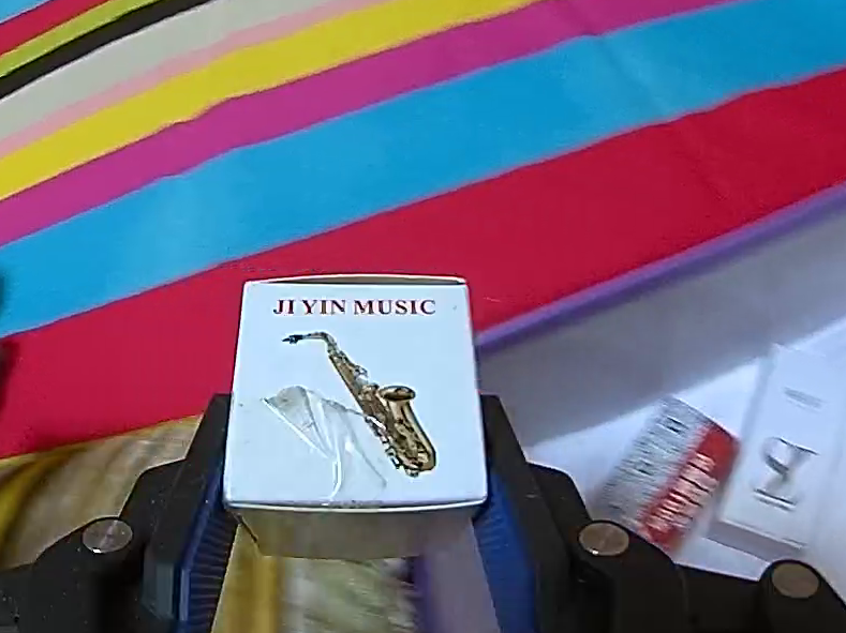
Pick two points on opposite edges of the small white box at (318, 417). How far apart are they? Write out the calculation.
Real size ≈ 3.8 cm
Endpoints: (231, 417), (479, 417)
Size in pixels = 479 - 231 = 248 px
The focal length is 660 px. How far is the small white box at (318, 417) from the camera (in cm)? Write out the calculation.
Distance from the camera = focal length * real size / size in pixels = 660 * 3.8 / 248 = 10.1 cm
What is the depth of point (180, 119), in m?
0.337
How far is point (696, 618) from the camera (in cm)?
6.3
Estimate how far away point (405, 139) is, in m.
0.277
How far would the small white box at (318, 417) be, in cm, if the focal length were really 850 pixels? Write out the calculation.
Distance from the camera = focal length * real size / size in pixels = 850 * 3.8 / 248 = 13.0 cm
